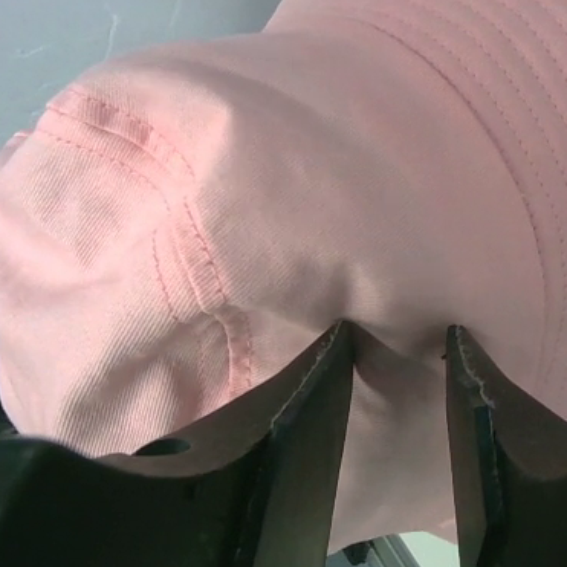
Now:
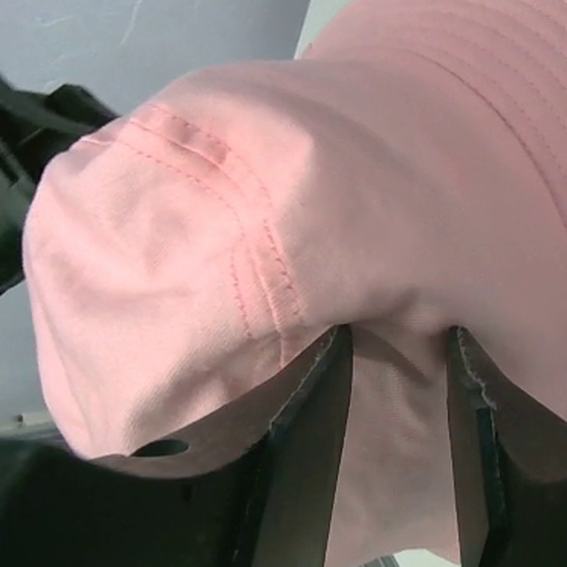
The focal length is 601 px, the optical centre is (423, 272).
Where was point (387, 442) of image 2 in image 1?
hidden
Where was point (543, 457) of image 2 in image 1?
on the gripper
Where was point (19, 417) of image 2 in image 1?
hidden
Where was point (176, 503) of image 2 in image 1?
on the gripper
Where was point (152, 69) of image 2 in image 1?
hidden
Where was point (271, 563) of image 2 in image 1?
on the gripper
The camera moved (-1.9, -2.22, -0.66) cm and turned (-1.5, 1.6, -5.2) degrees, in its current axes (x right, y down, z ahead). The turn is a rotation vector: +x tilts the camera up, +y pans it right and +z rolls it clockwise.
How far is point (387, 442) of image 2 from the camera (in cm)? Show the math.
Match in image 1: hidden, so can't triangulate
Depth ≈ 15.7 cm
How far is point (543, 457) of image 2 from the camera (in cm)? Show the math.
Match in image 1: it moves with the camera, so can't triangulate
Depth ≈ 7.1 cm
